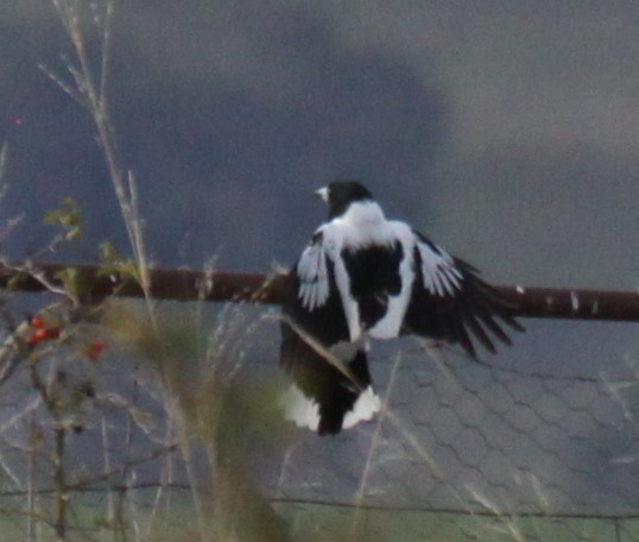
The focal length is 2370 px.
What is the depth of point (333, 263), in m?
2.987
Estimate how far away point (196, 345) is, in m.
1.569
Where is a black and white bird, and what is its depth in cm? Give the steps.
Position in the image: (373, 304)
Opposite edges: (285, 399), (440, 247)
Span in pixels = sqrt((440 - 285)^2 + (399 - 247)^2) = 217 px
True span ≈ 27.0 cm
Depth = focal length * true span / span in pixels = 2370 * 27.0 / 217 = 294.9 cm
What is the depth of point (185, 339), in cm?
157.8
